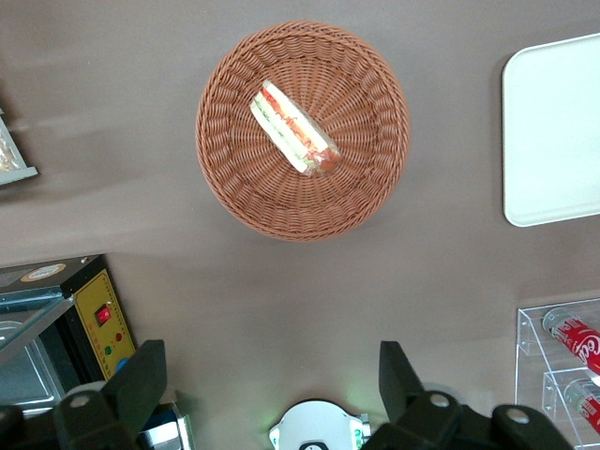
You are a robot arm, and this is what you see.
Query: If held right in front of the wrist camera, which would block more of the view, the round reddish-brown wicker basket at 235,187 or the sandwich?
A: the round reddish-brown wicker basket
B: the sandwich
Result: A
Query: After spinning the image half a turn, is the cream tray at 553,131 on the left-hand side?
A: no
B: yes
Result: B
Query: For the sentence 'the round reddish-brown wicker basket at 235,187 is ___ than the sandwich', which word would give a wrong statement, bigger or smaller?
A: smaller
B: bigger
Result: A
